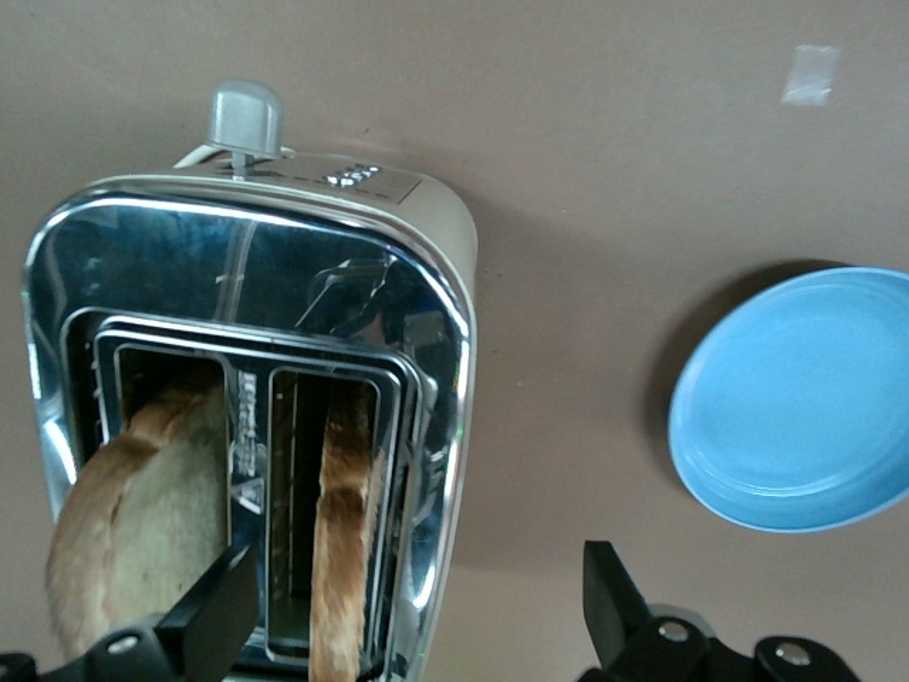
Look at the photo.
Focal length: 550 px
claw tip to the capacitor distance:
no capacitor visible
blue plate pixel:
(x=801, y=399)
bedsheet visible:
N
